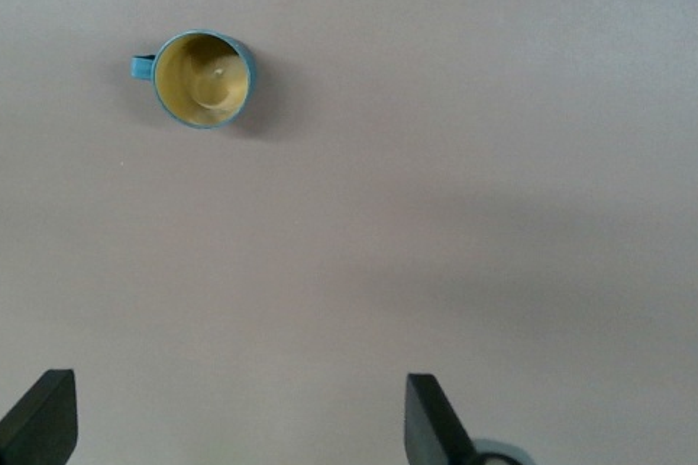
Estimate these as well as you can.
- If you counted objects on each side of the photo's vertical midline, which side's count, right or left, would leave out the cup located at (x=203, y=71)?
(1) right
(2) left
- 1
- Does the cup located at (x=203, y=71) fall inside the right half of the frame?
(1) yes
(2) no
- 2
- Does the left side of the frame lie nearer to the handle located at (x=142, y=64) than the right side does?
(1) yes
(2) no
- 1
